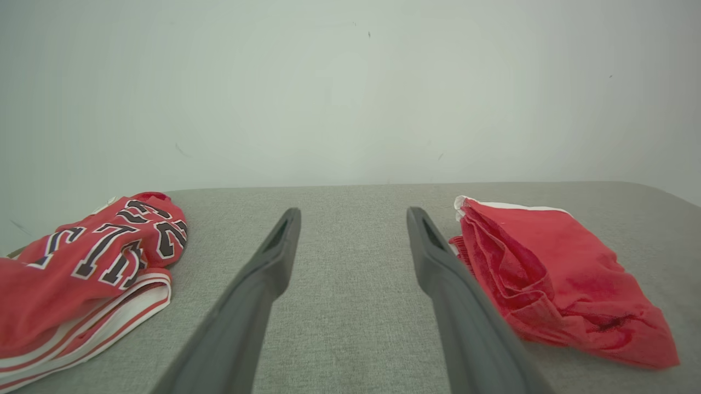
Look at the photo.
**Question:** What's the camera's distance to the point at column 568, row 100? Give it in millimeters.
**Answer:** about 565 mm

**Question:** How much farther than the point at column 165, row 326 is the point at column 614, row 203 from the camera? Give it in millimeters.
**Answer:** about 193 mm

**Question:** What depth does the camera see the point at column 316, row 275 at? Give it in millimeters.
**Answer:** about 250 mm

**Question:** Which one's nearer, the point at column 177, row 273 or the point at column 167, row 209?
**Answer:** the point at column 177, row 273

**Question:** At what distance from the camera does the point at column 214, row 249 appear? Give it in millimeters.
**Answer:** about 284 mm

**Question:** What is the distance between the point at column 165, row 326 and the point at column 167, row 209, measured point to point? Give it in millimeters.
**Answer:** about 156 mm

